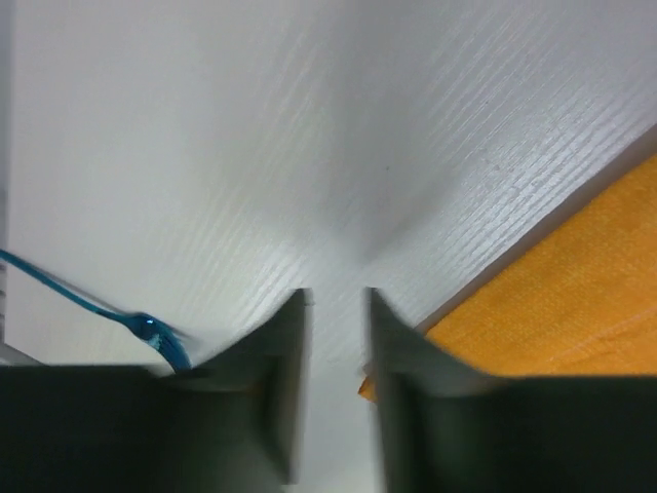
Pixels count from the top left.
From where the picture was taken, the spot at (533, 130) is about 12 cm away.
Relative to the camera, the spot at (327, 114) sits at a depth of 13 cm.
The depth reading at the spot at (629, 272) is 14 cm.
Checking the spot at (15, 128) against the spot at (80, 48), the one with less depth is the spot at (80, 48).
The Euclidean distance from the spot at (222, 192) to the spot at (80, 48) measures 7 cm.
